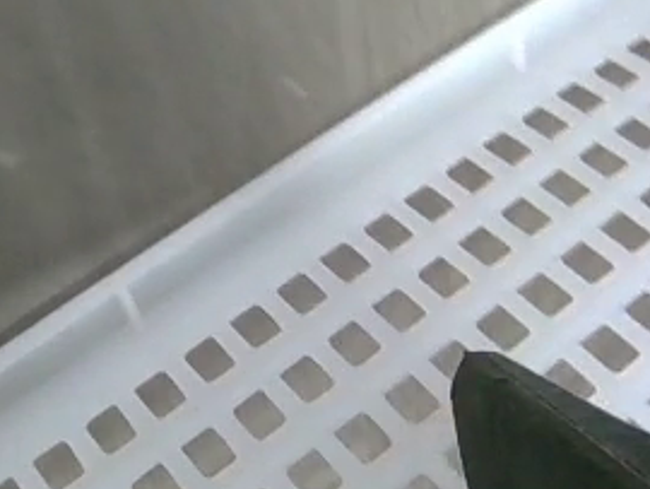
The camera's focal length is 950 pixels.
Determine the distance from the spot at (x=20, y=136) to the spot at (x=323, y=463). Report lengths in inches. 2.8 in
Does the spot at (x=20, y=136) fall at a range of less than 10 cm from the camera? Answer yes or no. no
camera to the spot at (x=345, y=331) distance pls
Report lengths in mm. 167 mm
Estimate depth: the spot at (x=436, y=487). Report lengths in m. 0.153 m
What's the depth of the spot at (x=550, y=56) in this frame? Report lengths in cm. 20.8 cm
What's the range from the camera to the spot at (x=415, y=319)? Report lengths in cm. 16.7 cm
